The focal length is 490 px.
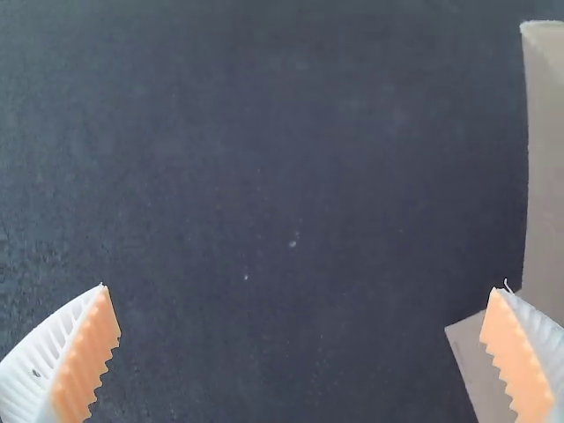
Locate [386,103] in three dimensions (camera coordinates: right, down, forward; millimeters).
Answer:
(60, -85, 344)

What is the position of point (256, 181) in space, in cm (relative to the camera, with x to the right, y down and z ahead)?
(-3.0, -2.5, 30.9)

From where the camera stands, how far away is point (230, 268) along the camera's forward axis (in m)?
0.29

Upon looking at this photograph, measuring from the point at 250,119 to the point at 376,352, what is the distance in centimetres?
17.4

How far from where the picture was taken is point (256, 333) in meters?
0.27

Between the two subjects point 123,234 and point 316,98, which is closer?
point 123,234

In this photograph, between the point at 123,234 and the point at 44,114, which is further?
the point at 44,114

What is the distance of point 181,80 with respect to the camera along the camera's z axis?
13.12 inches

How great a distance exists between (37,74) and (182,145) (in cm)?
15.6

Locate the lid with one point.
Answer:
[542,159]

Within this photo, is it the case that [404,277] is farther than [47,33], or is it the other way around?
[47,33]

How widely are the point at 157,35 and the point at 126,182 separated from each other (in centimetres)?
13.3

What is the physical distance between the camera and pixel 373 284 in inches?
11.48

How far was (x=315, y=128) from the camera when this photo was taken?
329 mm

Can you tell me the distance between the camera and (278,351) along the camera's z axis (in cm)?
27.1

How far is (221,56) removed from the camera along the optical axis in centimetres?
34.5

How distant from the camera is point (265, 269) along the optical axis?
0.29 meters

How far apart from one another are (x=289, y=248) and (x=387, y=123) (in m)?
0.12
